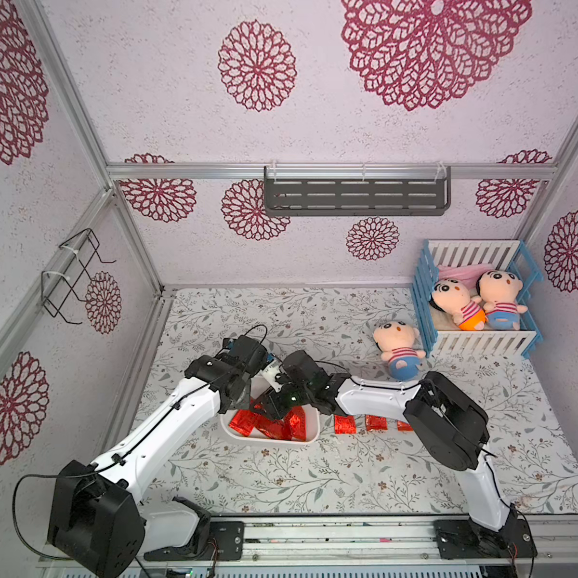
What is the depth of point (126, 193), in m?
1.010
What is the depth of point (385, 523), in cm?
78.6
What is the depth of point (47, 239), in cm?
76.3
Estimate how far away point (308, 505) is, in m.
0.805
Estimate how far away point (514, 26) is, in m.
0.736
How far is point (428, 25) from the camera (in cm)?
73.3
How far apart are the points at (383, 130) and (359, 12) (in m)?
0.241
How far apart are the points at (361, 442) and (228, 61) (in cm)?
92.6
